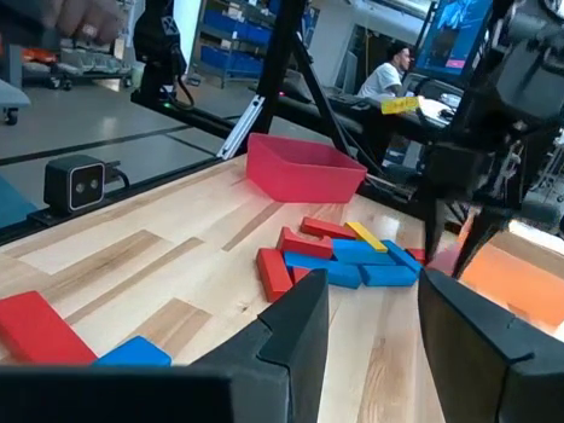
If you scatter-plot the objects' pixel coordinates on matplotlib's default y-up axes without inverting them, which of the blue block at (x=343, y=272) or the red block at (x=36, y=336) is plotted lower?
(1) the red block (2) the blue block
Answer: (2) the blue block
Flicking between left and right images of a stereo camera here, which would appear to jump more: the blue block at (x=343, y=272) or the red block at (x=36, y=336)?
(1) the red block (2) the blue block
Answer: (1) the red block
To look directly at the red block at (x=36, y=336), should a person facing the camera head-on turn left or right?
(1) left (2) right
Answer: (2) right
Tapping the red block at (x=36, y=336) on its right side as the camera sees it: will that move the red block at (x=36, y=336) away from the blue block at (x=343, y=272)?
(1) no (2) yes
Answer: (2) yes
